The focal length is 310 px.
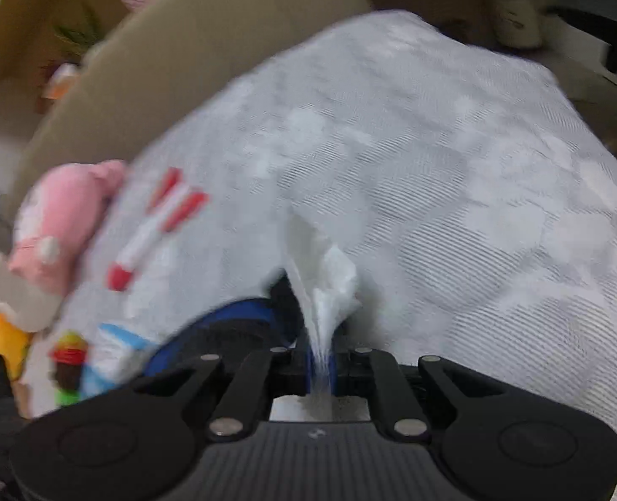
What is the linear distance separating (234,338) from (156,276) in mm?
201

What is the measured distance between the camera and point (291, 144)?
319 millimetres

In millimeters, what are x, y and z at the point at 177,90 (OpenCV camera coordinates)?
(-331, -401, 667)

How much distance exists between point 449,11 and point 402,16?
34.76 inches

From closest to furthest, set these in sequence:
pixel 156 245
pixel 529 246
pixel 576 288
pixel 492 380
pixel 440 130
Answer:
pixel 492 380 < pixel 576 288 < pixel 529 246 < pixel 440 130 < pixel 156 245

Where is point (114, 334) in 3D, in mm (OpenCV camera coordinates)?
(-172, 72, 233)

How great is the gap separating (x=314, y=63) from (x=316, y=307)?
0.453m

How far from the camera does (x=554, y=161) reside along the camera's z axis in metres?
0.151

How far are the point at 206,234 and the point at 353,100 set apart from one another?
20.9 centimetres

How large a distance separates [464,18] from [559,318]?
1.424 meters

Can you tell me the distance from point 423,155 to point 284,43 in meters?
0.586

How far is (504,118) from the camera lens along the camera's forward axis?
189 mm

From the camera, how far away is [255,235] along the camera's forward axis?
265 mm

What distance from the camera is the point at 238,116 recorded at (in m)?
0.465

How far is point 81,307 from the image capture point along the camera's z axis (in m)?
0.428

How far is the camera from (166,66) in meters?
0.617

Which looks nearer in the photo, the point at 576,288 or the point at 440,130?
the point at 576,288

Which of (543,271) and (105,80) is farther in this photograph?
(105,80)

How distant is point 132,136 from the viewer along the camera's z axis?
737 mm

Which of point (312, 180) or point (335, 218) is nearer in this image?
point (335, 218)

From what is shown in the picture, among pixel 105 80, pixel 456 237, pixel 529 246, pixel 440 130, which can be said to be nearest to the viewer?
pixel 529 246

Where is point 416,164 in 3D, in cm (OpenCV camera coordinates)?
(7.7, -6.3, 21.3)

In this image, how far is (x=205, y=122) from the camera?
0.555 metres
